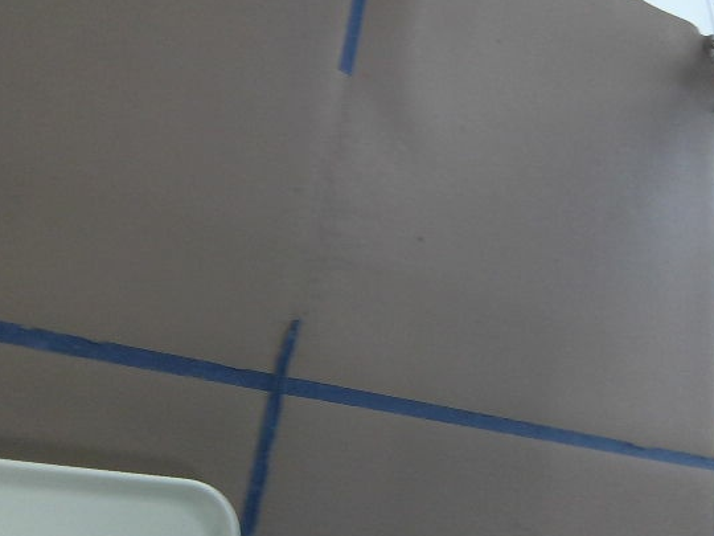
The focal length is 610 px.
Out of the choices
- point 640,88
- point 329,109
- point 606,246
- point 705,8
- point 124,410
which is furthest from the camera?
point 705,8

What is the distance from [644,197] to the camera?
20.61 inches

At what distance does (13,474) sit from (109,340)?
73 millimetres

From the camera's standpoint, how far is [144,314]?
32.3cm

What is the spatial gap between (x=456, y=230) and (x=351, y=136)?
0.098 meters

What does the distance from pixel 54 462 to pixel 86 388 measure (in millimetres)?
37

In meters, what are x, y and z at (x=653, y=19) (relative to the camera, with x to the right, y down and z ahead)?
(0.275, -0.231, 0.569)

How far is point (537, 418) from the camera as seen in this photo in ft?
1.422

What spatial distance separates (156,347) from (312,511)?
5.01 inches

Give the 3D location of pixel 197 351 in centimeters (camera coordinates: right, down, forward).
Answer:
(-8.6, 4.5, 33.2)

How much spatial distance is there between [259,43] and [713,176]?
441 millimetres

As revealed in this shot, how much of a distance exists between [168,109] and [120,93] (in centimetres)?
2.6

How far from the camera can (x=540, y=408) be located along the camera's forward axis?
0.436m

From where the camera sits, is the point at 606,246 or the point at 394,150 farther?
the point at 606,246

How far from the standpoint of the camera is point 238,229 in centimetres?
35.4

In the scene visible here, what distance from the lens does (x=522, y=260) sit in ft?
1.476

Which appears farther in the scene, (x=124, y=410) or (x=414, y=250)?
(x=414, y=250)

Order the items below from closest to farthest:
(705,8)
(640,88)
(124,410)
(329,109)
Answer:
(124,410) → (329,109) → (640,88) → (705,8)

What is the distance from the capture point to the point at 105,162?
32.6 centimetres

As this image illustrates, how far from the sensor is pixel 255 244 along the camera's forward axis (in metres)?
0.357

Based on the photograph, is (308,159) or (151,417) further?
(308,159)

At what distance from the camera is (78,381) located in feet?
0.995

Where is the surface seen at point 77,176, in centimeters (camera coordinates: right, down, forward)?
(-14.5, -4.7, 31.8)
